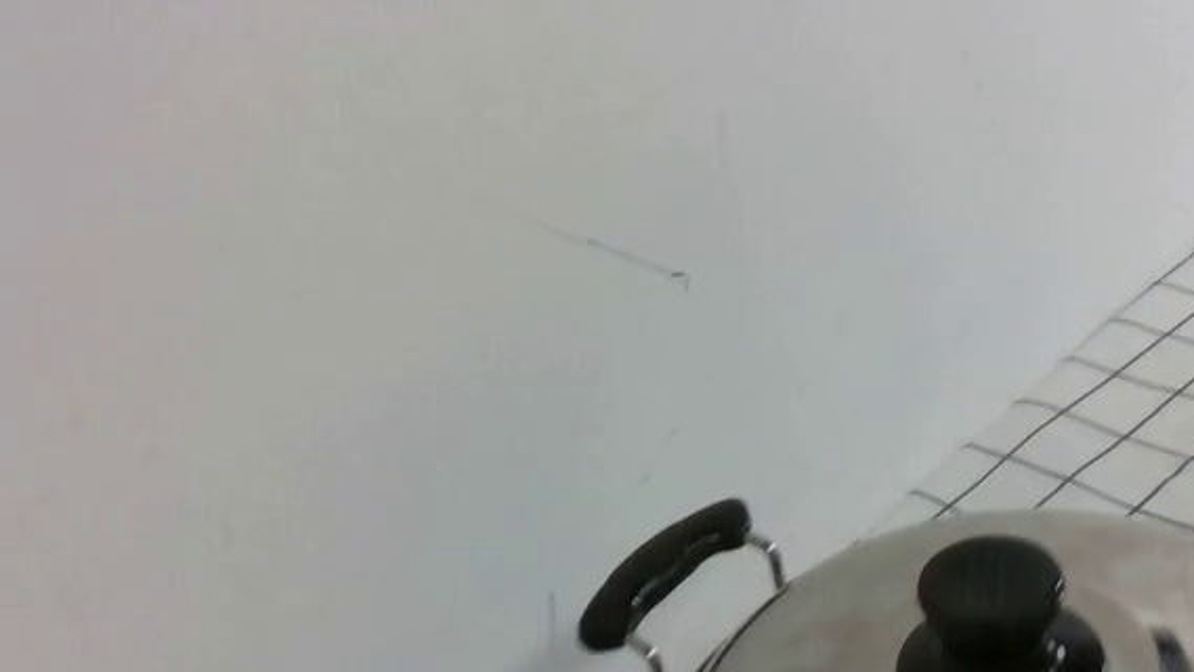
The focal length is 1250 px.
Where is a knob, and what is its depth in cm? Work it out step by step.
Position in the image: (991, 593)
Endpoints: (920, 600), (1060, 600)
Span in the image = 1060 - 920 = 140 px
Actual span ≈ 3.6 cm
Distance = focal length × actual span / span in the image = 1250 × 3.6 / 140 = 32.1 cm
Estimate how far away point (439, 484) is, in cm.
48.7
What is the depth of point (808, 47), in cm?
55.1
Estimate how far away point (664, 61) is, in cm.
49.9
